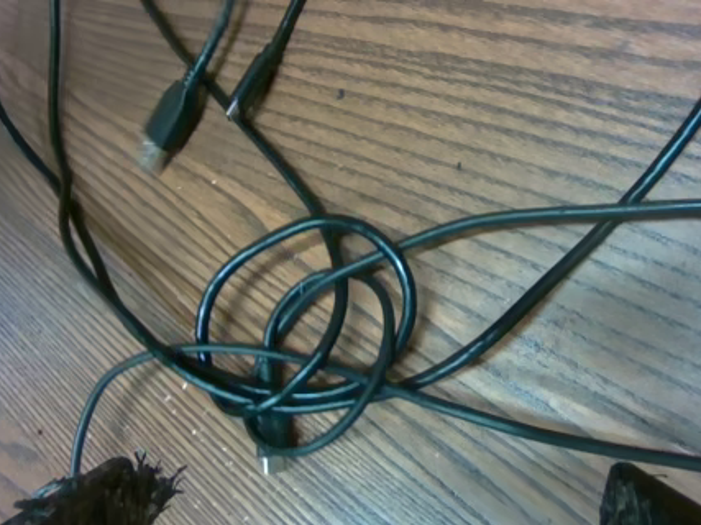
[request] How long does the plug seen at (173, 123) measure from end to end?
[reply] 0.048 m
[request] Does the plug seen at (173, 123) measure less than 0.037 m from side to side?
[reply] yes
